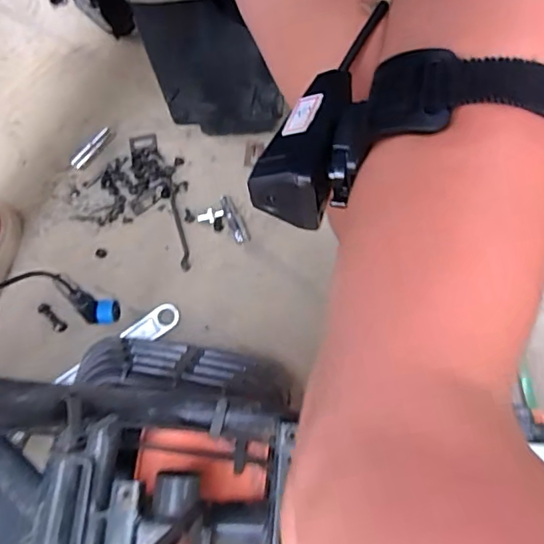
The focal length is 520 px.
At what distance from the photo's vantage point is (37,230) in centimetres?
81.4

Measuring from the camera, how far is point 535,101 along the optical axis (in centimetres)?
16.3

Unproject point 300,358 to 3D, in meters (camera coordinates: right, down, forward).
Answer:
(0.043, 0.127, 0.771)

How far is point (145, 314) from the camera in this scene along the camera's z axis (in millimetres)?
776

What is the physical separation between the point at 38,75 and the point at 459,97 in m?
0.87

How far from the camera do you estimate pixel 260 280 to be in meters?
0.79

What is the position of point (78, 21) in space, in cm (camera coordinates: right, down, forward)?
(-31.7, -41.3, 86.4)

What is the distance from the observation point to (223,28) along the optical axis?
0.60 meters

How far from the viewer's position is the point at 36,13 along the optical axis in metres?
0.88

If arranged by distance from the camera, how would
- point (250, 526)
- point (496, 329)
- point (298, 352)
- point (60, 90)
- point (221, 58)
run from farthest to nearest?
1. point (60, 90)
2. point (298, 352)
3. point (221, 58)
4. point (250, 526)
5. point (496, 329)

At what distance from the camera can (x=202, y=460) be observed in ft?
1.72

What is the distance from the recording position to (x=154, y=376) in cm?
56.0

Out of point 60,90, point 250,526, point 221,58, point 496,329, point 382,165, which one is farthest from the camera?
point 60,90

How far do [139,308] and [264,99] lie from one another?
0.35 meters

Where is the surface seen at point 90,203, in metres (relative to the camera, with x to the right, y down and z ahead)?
(-0.276, -0.106, 0.819)

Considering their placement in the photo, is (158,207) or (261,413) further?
(158,207)

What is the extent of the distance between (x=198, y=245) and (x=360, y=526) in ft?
2.35

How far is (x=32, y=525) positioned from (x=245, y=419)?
190mm

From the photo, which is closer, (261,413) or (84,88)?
(261,413)

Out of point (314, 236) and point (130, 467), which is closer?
point (130, 467)

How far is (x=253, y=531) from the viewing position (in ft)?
1.53

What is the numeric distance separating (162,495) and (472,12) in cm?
40.9
